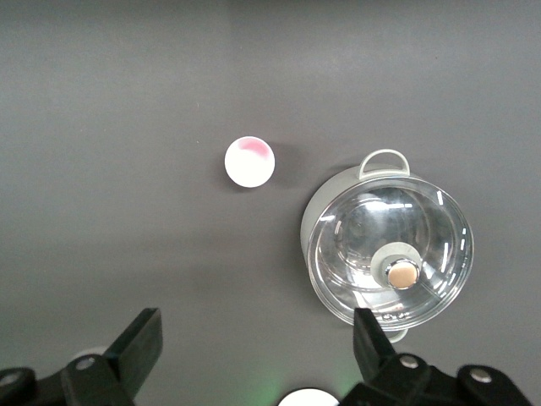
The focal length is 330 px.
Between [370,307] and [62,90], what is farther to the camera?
[62,90]

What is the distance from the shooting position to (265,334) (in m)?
0.66

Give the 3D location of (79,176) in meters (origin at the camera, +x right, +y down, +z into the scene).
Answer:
(-0.355, -0.051, 0.595)

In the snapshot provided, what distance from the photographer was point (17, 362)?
689 millimetres

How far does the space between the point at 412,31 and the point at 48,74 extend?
0.61 metres

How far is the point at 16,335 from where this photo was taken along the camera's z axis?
2.215ft

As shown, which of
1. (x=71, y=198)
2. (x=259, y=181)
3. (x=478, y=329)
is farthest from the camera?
(x=478, y=329)

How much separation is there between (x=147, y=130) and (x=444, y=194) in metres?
0.49

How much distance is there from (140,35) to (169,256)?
390mm

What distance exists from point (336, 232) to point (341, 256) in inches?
1.83

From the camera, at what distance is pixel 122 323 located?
2.181ft

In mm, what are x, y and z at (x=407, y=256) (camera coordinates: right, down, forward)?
(179, 69, 431)

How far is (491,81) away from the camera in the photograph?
0.54 m

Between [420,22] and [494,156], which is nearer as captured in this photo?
[420,22]

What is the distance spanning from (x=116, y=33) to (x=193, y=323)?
1.797ft

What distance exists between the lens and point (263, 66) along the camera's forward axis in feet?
1.78

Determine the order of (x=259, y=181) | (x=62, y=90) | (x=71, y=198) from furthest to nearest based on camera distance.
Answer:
(x=71, y=198), (x=62, y=90), (x=259, y=181)

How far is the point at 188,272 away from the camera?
2.082ft

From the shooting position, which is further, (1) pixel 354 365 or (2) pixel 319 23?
(1) pixel 354 365

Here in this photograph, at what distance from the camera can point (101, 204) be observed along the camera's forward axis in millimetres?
606

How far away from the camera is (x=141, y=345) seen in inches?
5.15

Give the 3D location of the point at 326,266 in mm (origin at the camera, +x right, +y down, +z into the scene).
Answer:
(87, 99, 526)

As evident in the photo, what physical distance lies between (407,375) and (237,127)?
515 millimetres
